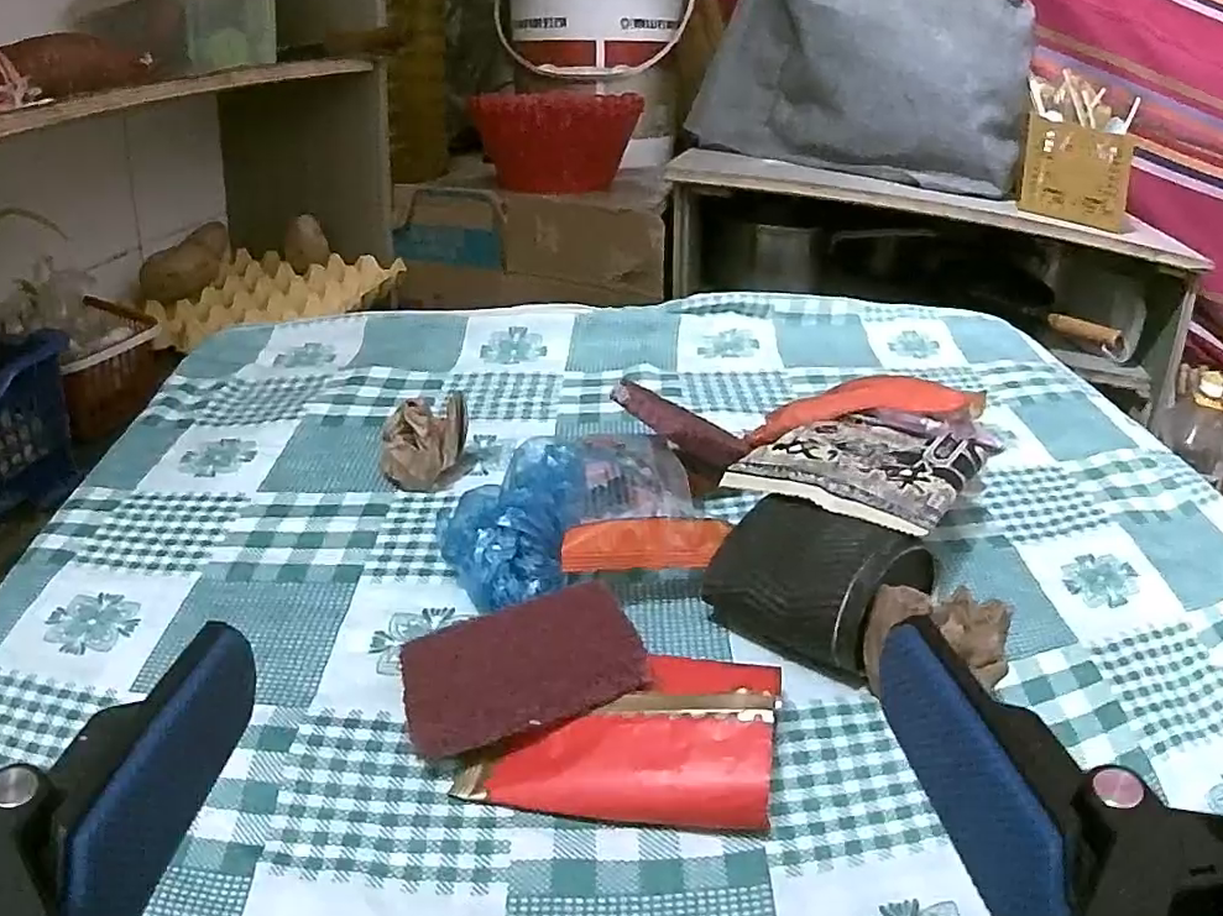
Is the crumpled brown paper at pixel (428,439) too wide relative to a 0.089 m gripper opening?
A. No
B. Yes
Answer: A
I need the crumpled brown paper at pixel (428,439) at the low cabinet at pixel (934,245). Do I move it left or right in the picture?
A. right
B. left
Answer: A
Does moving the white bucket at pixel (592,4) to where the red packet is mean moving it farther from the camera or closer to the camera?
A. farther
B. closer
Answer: B
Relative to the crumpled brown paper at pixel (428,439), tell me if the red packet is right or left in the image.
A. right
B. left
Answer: A
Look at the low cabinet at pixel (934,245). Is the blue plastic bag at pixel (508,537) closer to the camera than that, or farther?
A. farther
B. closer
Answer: B
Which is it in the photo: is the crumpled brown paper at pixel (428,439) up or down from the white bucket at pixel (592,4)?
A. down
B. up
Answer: A
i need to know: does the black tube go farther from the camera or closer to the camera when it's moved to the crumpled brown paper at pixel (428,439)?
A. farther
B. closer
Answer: A
